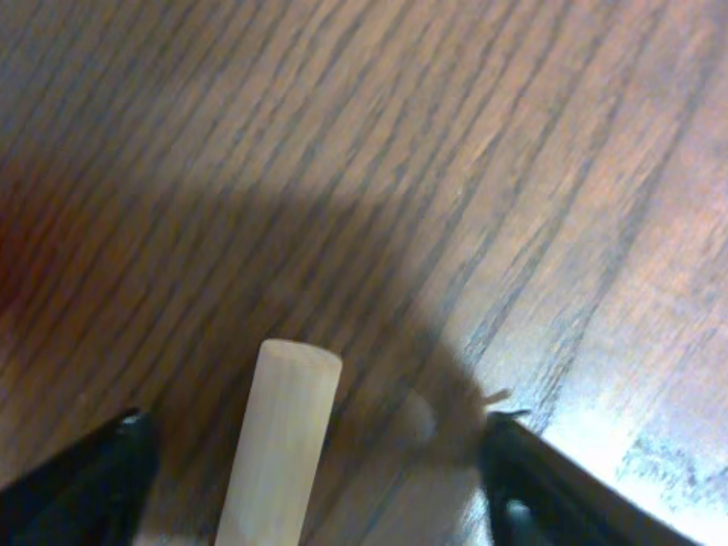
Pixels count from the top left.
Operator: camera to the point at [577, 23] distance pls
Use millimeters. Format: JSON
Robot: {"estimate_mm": 100}
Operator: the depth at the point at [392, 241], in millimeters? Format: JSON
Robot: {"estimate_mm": 99}
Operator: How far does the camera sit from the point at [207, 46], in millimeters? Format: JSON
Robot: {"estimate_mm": 96}
